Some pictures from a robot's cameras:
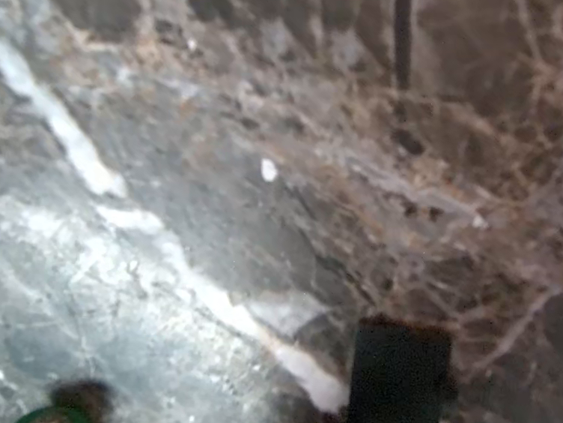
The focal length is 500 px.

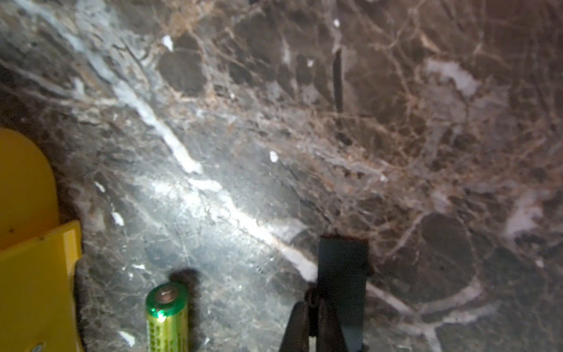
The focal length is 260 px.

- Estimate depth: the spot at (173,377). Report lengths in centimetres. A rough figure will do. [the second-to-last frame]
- 10 cm
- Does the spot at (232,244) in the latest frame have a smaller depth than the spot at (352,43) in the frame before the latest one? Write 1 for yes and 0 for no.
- 0
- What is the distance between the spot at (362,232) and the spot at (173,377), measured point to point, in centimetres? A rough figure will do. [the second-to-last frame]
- 5 cm
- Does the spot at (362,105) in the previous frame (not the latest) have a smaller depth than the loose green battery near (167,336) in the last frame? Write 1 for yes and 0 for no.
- 1
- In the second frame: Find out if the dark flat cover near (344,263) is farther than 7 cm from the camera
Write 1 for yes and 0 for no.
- 1
